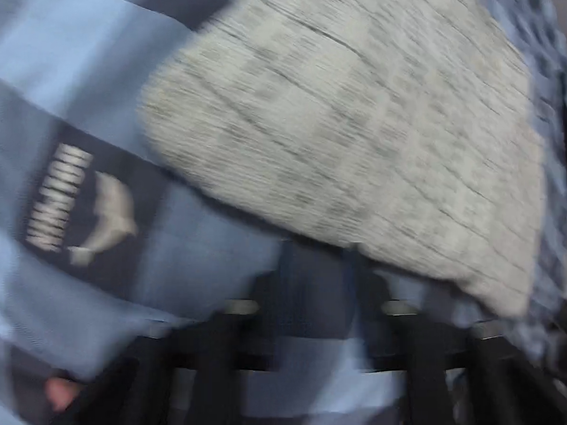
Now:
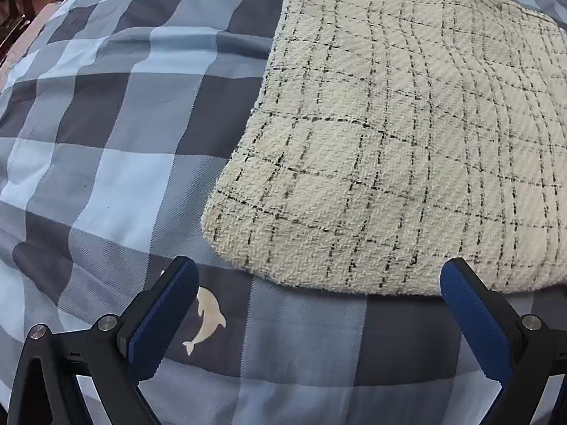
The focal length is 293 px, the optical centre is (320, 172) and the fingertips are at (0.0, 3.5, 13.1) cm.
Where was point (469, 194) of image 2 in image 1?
[418, 167]
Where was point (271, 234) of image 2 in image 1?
[224, 134]
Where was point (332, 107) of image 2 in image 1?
[334, 25]
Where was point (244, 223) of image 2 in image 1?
[196, 110]
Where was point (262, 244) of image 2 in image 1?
[208, 142]
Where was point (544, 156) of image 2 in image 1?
[480, 166]
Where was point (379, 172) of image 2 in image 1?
[358, 110]
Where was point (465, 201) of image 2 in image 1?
[413, 173]
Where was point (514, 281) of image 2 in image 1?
[426, 264]
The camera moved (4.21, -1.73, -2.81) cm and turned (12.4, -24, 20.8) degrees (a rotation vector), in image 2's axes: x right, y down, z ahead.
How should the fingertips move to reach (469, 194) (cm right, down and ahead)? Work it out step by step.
Same point in image 1: (418, 167)
Lens distortion: too large to triangulate
Depth ≈ 18.8 cm
Right of the camera ≈ 10.5 cm
Down from the camera ≈ 1.5 cm
Offset = (right, down, depth) − fingertips = (10.5, 1.5, 18.8) − (0.0, 3.5, 13.1) = (10.5, -2.0, 5.7) cm
Would closing now pinch that exact spot? no
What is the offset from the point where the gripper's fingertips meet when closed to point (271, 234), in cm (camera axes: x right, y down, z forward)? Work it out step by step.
Same point in image 1: (224, 134)
Lens distortion: small
With the camera's turn undone = (224, 134) rotated by (-12.4, 24, -20.8) degrees = (352, 211)
Disparity in x = 352 − 271 = 81 px
Pixels from centre = 352 − 320 = 32 px
Depth = (focal length × move right − pixels from centre × move ahead) / disparity = (293 × 4.21 − 32 × (-2.81)) / 81 = (1233.53 − (-89.92)) / 81 = 1323.45 / 81 = 16.3 cm
Right of the camera = (x − centre x) × depth / focal length = (271 − 320) × 16.3 / 293 = -2.7 cm
Down from the camera = (y − centre y) × depth / focal length = (234 − 172) × 16.3 / 293 = 3.4 cm
Offset = (right, down, depth) − fingertips = (-2.7, 3.4, 16.3) − (0.0, 3.5, 13.1) = (-2.7, -0.1, 3.2) cm
Would closing now pinch that exact spot? no
